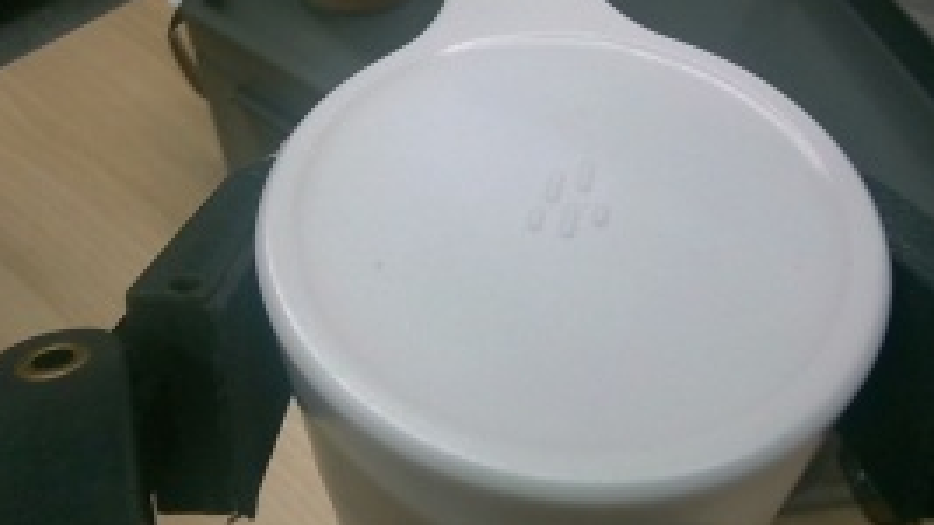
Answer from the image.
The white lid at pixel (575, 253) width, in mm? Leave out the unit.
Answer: 62
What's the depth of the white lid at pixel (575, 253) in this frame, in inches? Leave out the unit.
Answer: 2.9
